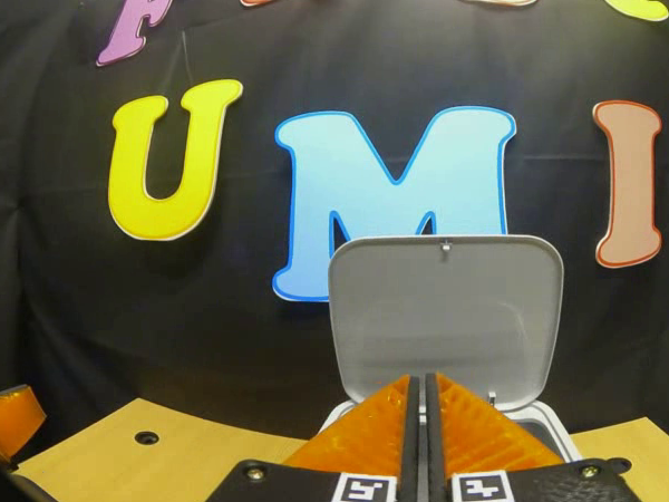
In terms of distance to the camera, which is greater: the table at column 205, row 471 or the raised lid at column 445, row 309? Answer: The farther one is the table.
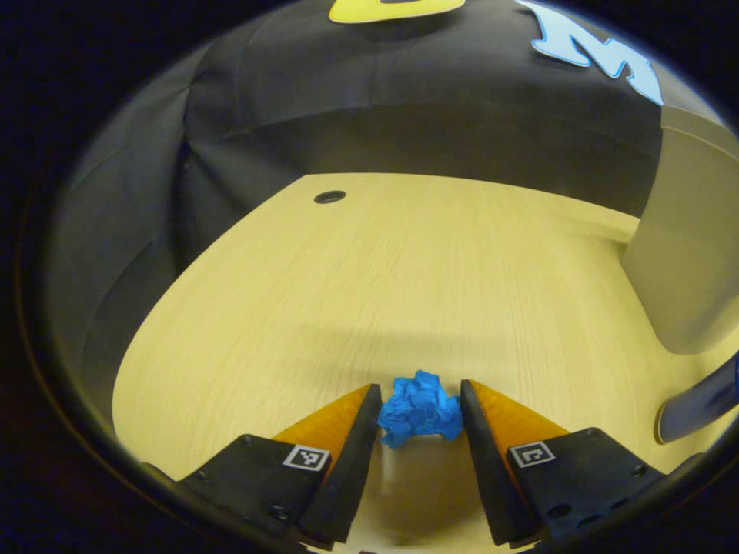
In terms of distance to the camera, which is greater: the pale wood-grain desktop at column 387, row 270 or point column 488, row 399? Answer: The farther one is the pale wood-grain desktop at column 387, row 270.
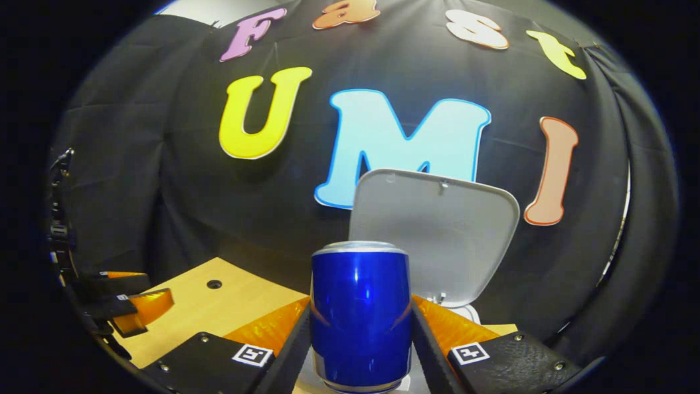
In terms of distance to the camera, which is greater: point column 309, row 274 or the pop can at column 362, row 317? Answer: The farther one is point column 309, row 274.
